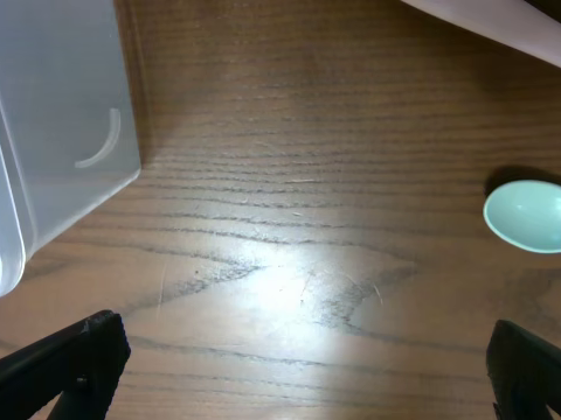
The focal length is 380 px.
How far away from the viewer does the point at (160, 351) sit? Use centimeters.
about 24 cm
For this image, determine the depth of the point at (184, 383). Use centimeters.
about 24 cm
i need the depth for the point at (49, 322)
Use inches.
about 10 in
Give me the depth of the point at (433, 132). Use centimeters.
about 17 cm
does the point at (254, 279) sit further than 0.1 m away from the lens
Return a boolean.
true
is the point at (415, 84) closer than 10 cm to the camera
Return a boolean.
false
